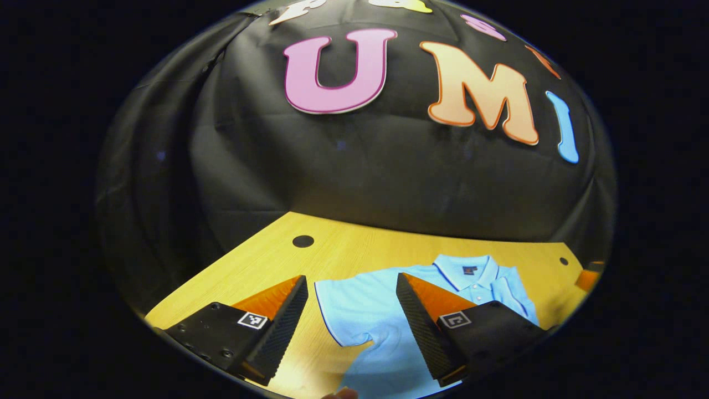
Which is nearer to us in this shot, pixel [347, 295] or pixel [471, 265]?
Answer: Pixel [347, 295]
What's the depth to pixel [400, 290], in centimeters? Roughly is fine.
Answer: 13 centimeters
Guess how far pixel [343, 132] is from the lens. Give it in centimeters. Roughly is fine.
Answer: 37 centimeters
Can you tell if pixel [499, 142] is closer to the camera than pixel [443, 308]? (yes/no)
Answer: No
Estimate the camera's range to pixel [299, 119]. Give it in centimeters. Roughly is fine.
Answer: 37 centimeters
